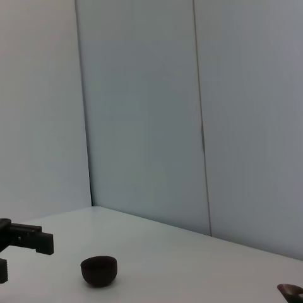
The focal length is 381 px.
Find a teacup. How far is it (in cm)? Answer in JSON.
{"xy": [99, 269], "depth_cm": 51.3}
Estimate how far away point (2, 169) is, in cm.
88.4
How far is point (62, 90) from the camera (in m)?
0.964
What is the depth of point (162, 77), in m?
0.763
